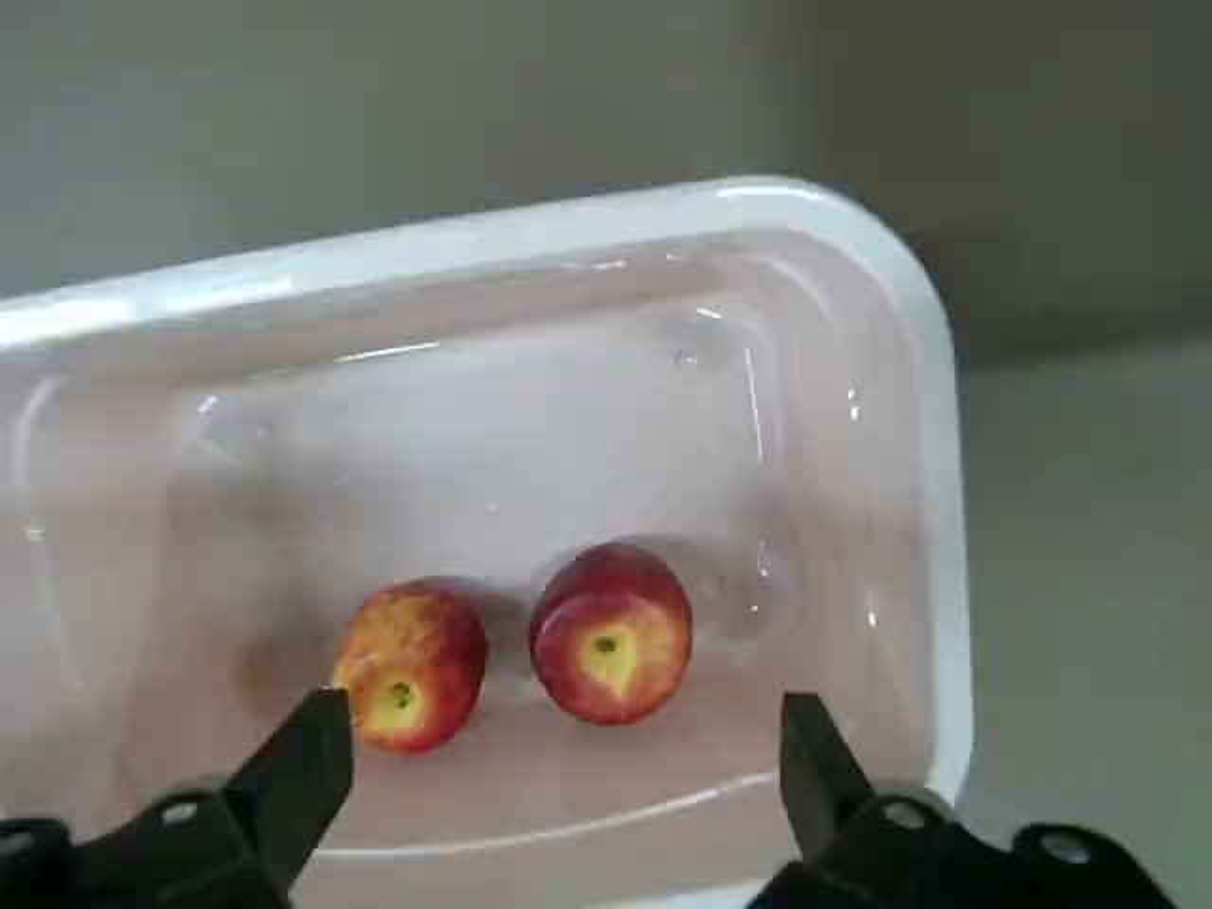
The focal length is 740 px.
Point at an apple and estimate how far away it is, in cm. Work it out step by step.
Location: (612, 623)
Endpoints: (572, 714), (653, 553)
Span in pixels = sqrt((653 - 572)**2 + (714 - 553)**2) = 180 px
True span ~ 8.1 cm
Distance = focal length * true span / span in pixels = 740 * 8.1 / 180 = 33.3 cm
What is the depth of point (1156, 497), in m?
0.37
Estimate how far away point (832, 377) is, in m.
0.27
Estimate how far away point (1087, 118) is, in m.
0.33
